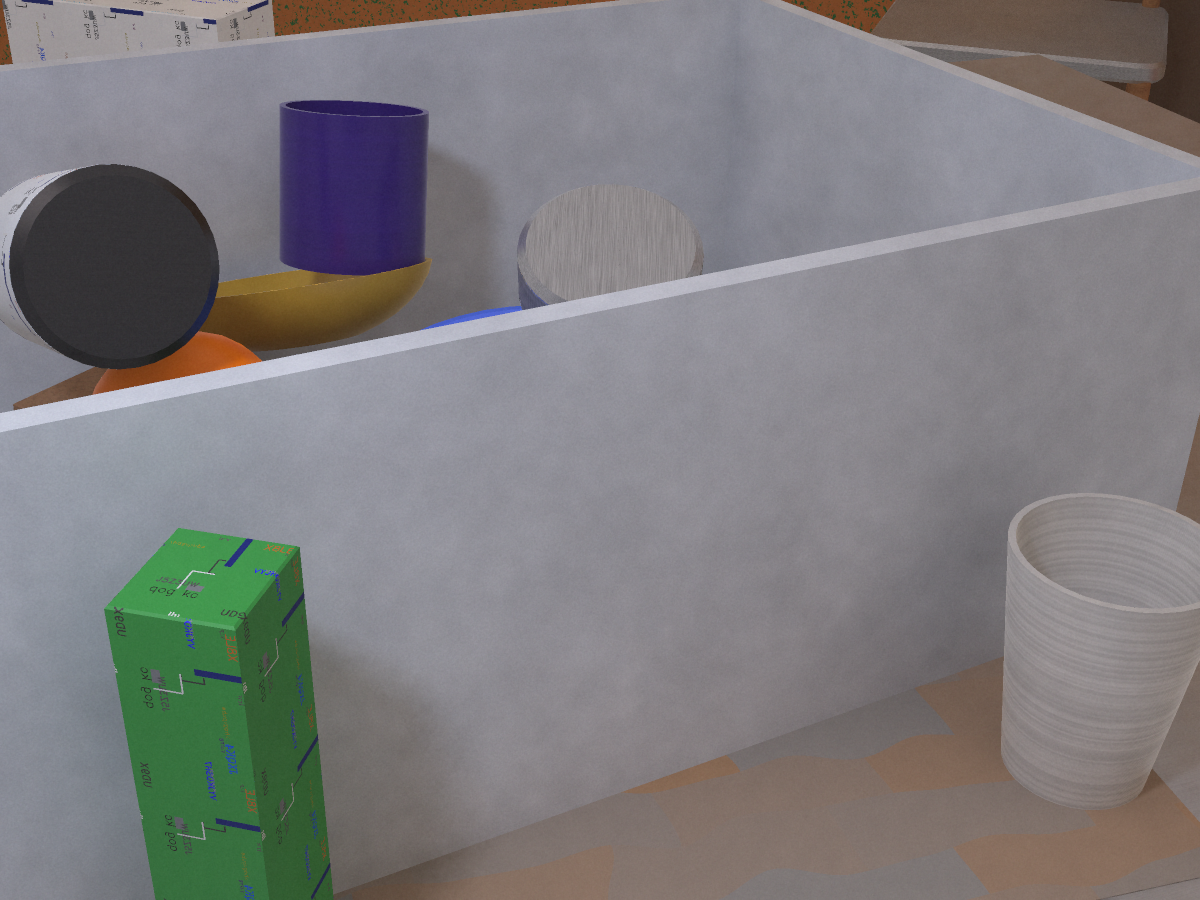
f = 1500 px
The depth at the mug at (352, 186) is 0.733 m.
The distance separating the bowl at (309, 306) and the can at (105, 265) is roughly 0.188 m.
Of the bowl at (309, 306) and the can at (105, 265), the one nearer the lens is the can.
